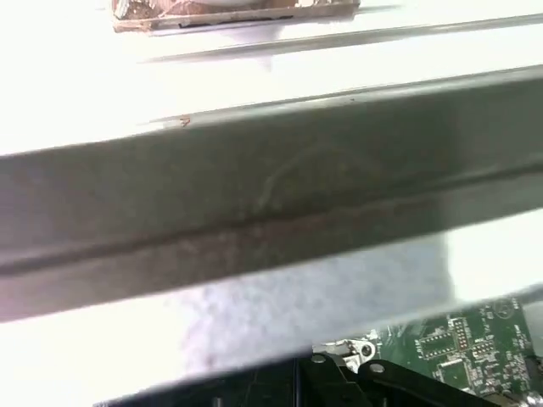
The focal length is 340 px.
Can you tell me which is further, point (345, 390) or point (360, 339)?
point (360, 339)

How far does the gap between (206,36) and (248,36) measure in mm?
27

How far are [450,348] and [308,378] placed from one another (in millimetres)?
105

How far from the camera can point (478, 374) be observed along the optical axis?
182 mm

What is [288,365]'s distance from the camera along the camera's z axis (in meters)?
0.13

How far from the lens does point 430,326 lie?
0.599ft

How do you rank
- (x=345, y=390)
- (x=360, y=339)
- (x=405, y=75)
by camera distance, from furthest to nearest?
(x=405, y=75) > (x=360, y=339) > (x=345, y=390)

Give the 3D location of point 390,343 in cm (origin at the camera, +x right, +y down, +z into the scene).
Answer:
(6.4, 7.3, 17.9)

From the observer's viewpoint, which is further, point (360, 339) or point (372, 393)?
point (360, 339)

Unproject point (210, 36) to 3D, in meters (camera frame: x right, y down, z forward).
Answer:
(-0.039, -0.110, 0.213)

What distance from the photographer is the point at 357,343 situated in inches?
6.90

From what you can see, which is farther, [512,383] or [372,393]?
[512,383]

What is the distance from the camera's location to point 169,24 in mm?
207

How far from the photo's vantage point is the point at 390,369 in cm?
13.0

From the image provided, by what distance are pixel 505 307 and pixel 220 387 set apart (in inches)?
6.61

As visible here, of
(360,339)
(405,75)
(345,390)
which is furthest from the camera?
(405,75)

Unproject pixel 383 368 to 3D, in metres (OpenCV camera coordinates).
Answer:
(0.044, 0.063, 0.131)

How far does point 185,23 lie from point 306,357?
203 mm

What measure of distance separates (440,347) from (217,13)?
23.7 centimetres

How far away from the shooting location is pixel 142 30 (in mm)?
207

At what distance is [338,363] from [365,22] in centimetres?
21.5

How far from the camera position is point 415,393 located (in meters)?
0.12

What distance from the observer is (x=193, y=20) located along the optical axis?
20.9cm
